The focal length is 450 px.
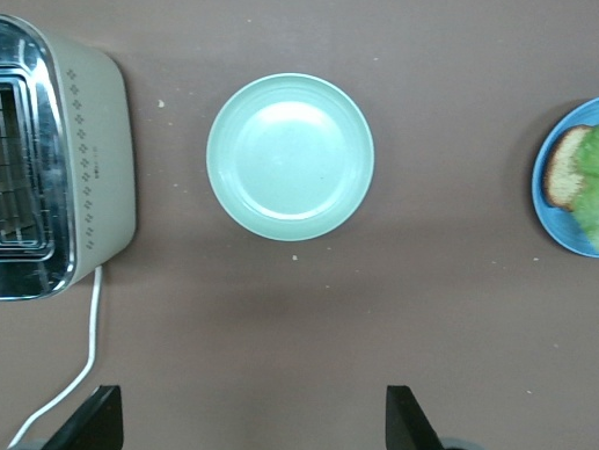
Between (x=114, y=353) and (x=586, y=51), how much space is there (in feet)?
2.335

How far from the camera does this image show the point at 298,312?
0.601 m

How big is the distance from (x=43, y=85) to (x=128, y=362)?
0.398 metres

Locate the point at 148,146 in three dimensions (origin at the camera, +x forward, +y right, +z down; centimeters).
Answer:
(55.1, -18.7, -9.7)

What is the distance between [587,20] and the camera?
0.531 meters

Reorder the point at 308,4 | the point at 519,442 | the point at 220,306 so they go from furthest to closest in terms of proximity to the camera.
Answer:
1. the point at 519,442
2. the point at 220,306
3. the point at 308,4

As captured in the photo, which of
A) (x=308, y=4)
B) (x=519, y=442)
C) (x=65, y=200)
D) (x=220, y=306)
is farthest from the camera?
(x=519, y=442)

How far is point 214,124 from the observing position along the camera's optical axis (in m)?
0.524

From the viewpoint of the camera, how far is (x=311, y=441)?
643mm

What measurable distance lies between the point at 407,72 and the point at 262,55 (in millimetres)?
174

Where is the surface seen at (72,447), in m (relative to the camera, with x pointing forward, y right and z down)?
(0.113, -0.059, 0.057)

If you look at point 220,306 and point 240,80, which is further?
point 220,306

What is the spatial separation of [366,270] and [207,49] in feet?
1.110

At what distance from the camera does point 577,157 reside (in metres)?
0.541

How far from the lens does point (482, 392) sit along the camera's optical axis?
0.630 m

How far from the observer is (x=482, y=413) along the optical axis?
2.091 feet

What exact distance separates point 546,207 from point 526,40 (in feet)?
0.662

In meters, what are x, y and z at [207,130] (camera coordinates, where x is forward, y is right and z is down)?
(0.549, -0.113, -0.116)

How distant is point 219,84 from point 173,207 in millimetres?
163

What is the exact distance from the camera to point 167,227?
1.882 feet

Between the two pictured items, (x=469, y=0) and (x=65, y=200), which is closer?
(x=65, y=200)

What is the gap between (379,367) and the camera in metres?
0.620
